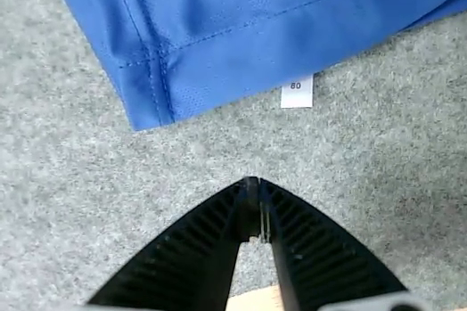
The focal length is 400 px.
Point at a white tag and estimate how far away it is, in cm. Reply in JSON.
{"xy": [298, 92], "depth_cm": 18.3}
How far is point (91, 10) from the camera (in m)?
0.164
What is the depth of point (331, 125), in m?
0.188
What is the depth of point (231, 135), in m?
0.191
